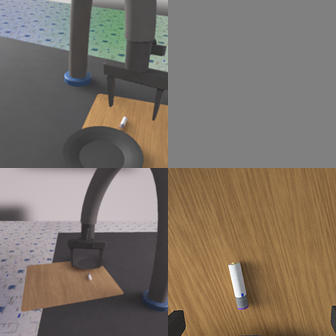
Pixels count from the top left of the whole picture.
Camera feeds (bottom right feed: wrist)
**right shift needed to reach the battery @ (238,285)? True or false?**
false

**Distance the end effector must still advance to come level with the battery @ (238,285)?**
approximately 40 mm

